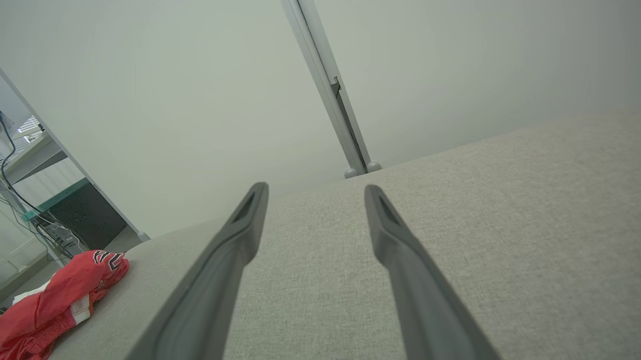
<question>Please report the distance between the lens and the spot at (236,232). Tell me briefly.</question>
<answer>About 3.1 in from the camera.</answer>
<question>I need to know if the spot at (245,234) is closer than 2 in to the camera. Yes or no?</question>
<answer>No</answer>
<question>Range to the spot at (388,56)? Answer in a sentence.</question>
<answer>I'd say 22.1 in.</answer>
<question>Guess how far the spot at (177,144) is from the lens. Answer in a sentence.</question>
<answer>Its depth is about 30.7 in.</answer>
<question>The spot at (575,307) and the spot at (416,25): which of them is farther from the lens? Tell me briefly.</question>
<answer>Probably the spot at (416,25).</answer>
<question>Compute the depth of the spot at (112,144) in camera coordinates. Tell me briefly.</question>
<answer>32.3 in from the camera.</answer>
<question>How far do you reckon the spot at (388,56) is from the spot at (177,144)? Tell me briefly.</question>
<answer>About 26.8 in, straight-line.</answer>
